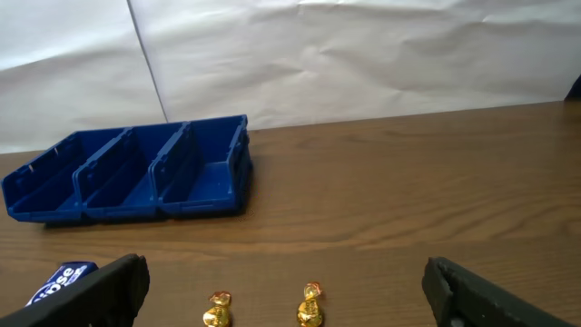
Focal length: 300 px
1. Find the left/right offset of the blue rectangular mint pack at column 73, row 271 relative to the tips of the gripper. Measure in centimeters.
left 23 centimeters
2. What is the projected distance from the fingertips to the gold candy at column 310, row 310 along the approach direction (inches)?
4 inches
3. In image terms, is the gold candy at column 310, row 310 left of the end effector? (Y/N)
N
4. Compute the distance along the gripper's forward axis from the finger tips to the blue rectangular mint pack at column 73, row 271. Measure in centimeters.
14 centimeters
